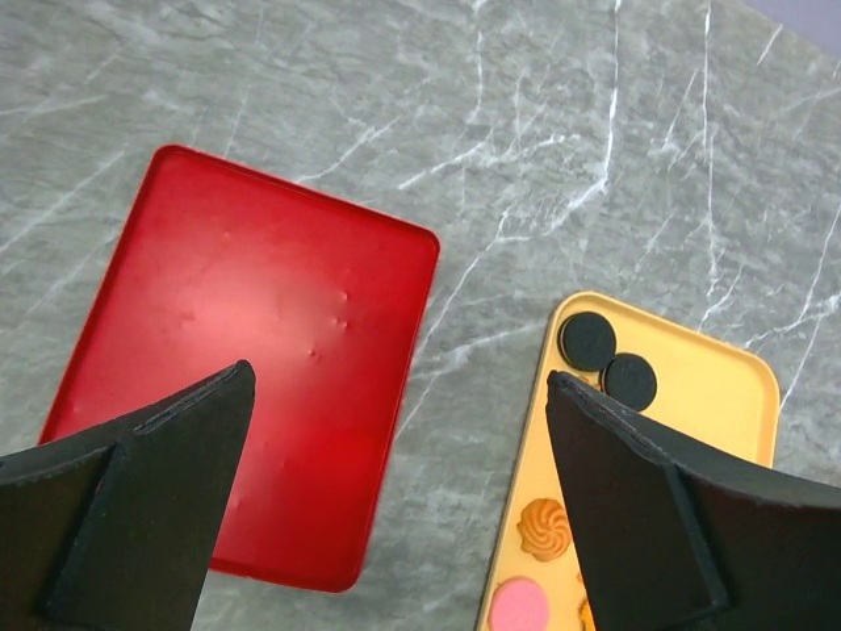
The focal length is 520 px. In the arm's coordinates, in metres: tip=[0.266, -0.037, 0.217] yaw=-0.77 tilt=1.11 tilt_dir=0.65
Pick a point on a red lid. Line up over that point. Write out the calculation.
Red lid: at (308, 408)
Where the gripper would land: (318, 403)
Gap right in the image ≈ -0.007 m
Gap up in the image ≈ -0.003 m
Image right, in the arm's axes = (cos(yaw), sin(yaw)) = (cos(-0.77), sin(-0.77)) = (0.718, -0.696)
Image up, in the arm's axes = (-sin(yaw), cos(yaw)) = (0.696, 0.718)
Move = gap right × image right + gap up × image up = -0.007 × (0.718, -0.696) + (-0.003) × (0.696, 0.718) = (-0.007, 0.003) m
Target = tip + move = (0.266, -0.037) + (-0.007, 0.003) = (0.259, -0.034) m
Distance to move = √((-0.007)² + 0.003²) = 0.008 m
Lined up before the move (within 0.02 m)? 0.008 < 0.02, so yes
